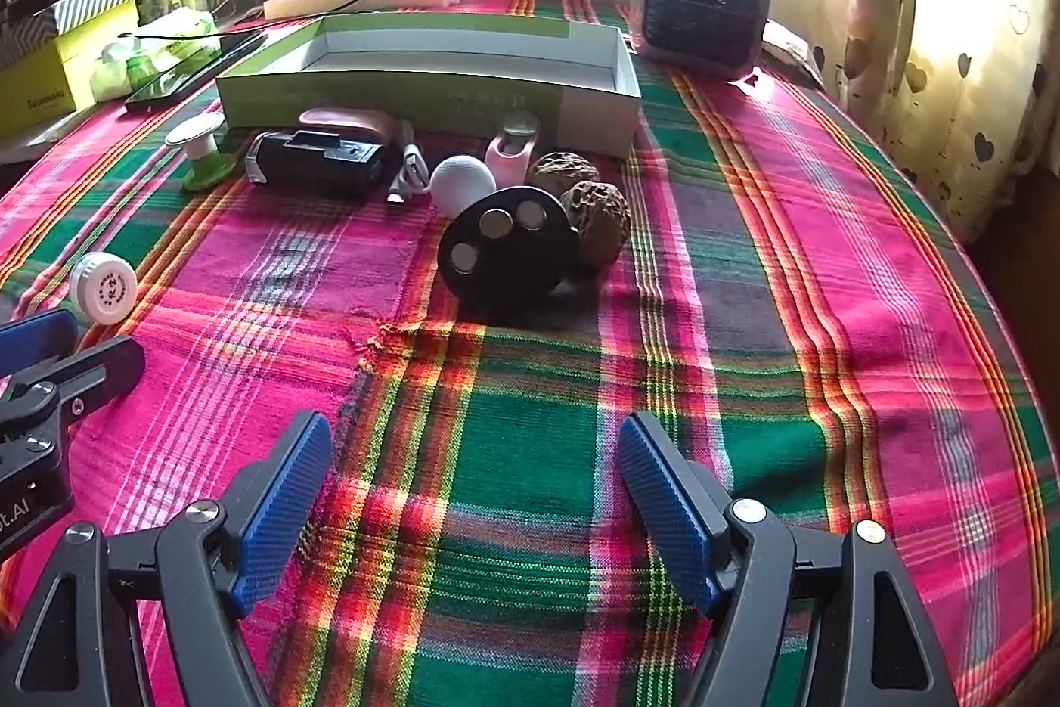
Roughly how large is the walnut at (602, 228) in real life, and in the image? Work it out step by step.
True span ≈ 3.0 cm
Edge pixels: (587, 181), (614, 262)
Span in the image = √((614 - 587)² + (262 - 181)²) = 85 px
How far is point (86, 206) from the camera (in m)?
0.21
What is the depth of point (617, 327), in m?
0.15
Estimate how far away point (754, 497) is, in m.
0.10
